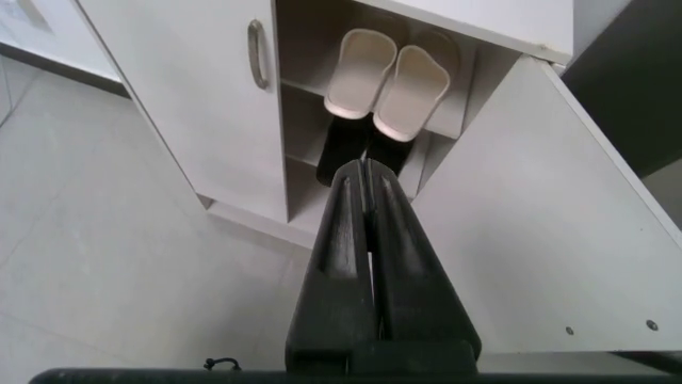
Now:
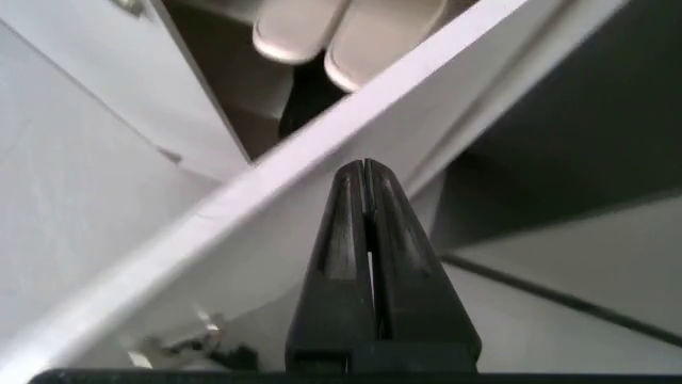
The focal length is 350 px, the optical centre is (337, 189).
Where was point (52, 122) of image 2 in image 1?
[103, 174]
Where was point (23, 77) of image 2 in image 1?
[81, 137]
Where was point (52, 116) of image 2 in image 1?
[103, 170]
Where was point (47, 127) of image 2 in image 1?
[98, 179]
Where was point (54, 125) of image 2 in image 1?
[105, 177]
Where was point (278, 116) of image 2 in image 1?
[316, 163]
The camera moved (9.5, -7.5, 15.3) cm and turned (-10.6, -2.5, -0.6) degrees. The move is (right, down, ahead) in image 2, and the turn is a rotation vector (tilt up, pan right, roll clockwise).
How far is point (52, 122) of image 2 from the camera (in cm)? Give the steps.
In image 1: (103, 174)
Lens distortion: small
With the camera's turn undone = (103, 174) rotated by (10.6, 2.5, 0.6) degrees = (119, 107)
Shift in x = 119 - 52 = 67 px
Pixels from centre = 119 - 337 = -218 px
Depth = (focal length · move right - pixels from centre · move ahead) / shift = (350 · 9.5 - (-218) · 15.3) / 67 = (3325 - (-3335.4)) / 67 = 6660.4 / 67 = 99.4 cm
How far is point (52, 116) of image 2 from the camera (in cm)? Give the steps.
In image 1: (103, 170)
Lens distortion: small
With the camera's turn undone = (103, 170) rotated by (10.6, 2.5, 0.6) degrees = (119, 103)
Shift in x = 119 - 52 = 67 px
Pixels from centre = 119 - 337 = -218 px
Depth = (focal length · move right - pixels from centre · move ahead) / shift = (350 · 9.5 - (-218) · 15.3) / 67 = (3325 - (-3335.4)) / 67 = 6660.4 / 67 = 99.4 cm
